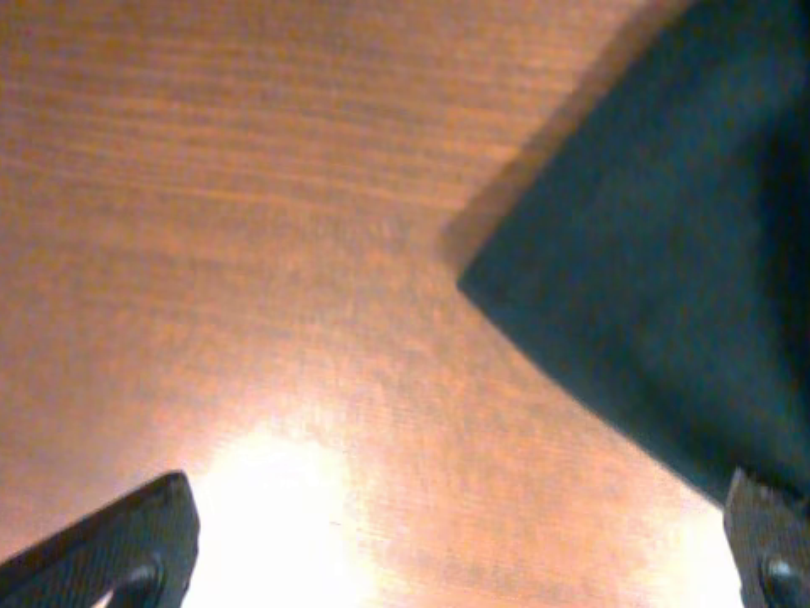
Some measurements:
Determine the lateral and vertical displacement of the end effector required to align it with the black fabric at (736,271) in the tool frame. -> Move the gripper 8.6 cm to the right and 0.6 cm up.
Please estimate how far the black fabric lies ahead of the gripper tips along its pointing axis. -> 8.9 cm or so.
